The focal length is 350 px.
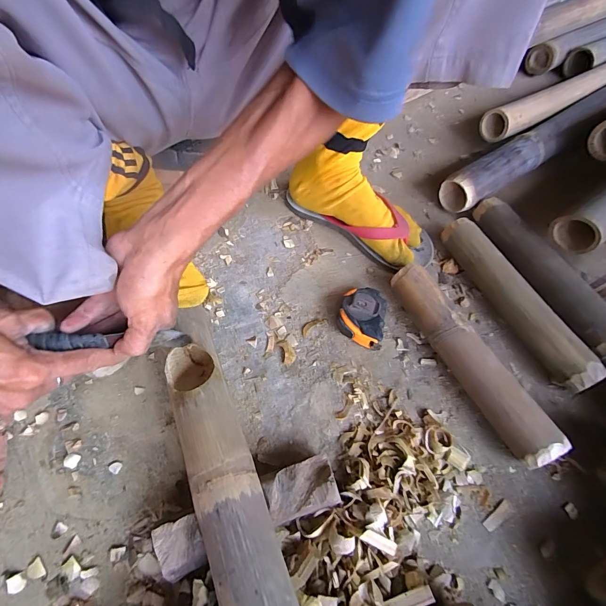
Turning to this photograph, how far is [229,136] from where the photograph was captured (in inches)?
10.73

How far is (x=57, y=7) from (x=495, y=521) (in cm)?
51.3

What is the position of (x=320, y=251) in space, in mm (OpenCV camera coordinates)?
(26, -75, 511)

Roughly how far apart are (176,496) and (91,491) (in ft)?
0.276

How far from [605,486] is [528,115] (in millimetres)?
568

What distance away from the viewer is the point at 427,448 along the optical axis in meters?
0.371

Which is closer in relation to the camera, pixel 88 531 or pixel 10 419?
pixel 88 531

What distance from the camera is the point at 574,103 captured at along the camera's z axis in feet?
2.147

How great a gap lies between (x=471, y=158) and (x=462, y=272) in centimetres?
25.5

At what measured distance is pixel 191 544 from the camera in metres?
0.296

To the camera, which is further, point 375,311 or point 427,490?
point 375,311

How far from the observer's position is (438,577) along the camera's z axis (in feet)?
1.032

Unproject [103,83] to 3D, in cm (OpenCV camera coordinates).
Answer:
(-13.9, -15.3, 24.6)

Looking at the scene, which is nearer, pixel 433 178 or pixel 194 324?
pixel 194 324

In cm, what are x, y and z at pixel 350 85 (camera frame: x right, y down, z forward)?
(3.1, -14.2, 22.9)

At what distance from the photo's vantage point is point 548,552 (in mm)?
326

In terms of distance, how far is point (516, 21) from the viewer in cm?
34.0

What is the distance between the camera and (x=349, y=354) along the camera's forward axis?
0.432m

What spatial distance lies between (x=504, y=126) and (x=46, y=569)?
821 mm

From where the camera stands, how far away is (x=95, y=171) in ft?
0.971

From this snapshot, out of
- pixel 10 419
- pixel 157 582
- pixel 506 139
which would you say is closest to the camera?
pixel 157 582

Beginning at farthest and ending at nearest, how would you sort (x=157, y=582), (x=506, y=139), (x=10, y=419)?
(x=506, y=139) → (x=10, y=419) → (x=157, y=582)

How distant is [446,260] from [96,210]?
430 millimetres
